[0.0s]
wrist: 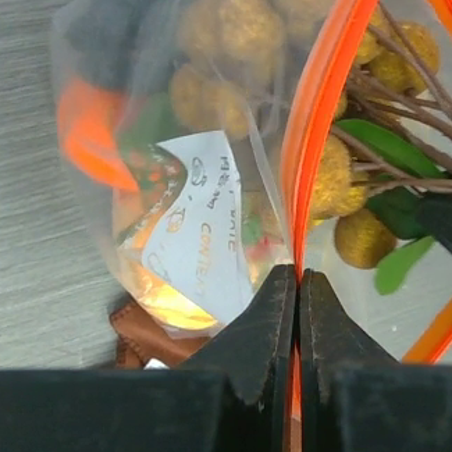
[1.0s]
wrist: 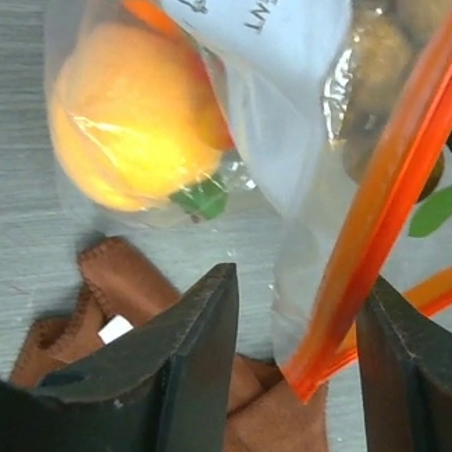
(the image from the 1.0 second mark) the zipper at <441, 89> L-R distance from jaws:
Right: 3.0 centimeters
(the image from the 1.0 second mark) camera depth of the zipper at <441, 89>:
11.1 centimeters
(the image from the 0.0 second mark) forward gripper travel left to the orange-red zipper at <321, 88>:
2.2 centimeters
